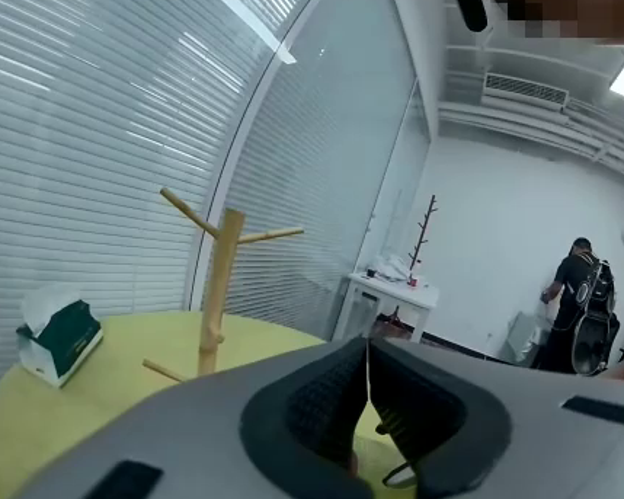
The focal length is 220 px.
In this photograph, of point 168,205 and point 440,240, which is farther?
point 440,240

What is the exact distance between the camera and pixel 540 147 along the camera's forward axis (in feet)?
5.041

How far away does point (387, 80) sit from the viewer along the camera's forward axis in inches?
40.00

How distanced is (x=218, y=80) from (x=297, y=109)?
0.293 metres

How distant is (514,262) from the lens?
5.730ft

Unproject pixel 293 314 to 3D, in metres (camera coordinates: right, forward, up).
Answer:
(-0.100, 1.113, -0.329)

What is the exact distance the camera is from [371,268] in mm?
1610

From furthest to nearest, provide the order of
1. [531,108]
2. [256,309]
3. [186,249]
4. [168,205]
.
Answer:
[531,108] > [256,309] > [186,249] > [168,205]

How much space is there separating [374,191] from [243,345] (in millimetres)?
1179

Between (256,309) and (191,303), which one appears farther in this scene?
(256,309)

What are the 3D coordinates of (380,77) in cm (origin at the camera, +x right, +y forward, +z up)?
(32.9, 95.3, 94.0)

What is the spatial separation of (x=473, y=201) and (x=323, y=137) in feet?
6.846

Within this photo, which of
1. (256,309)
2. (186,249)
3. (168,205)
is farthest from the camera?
(256,309)

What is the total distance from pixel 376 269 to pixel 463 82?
7.925 feet

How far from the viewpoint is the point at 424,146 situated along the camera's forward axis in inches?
77.34

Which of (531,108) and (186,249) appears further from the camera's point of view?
(531,108)

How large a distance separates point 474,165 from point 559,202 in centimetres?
112.6

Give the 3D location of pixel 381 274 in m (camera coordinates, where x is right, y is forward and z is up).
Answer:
(0.504, 1.547, -0.188)

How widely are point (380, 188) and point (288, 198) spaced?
834 mm

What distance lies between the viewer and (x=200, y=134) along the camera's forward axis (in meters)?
0.517

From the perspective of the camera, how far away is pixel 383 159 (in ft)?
4.289

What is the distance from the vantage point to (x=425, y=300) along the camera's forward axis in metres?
1.220

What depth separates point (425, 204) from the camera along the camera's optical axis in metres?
2.237
